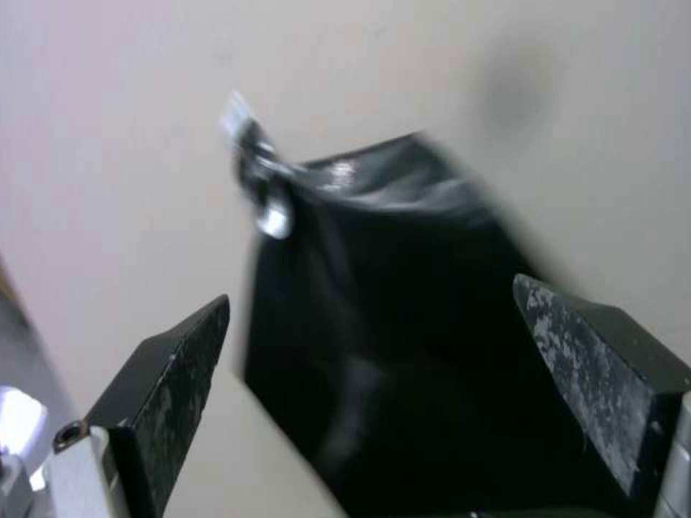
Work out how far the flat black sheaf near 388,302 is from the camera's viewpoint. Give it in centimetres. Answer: 30.1 centimeters
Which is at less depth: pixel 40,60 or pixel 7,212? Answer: pixel 40,60
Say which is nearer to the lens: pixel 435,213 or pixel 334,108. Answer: pixel 435,213
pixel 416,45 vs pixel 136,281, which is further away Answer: pixel 136,281
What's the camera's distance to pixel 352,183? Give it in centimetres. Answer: 30.8 centimeters
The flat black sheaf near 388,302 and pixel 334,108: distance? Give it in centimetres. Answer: 15.0 centimeters
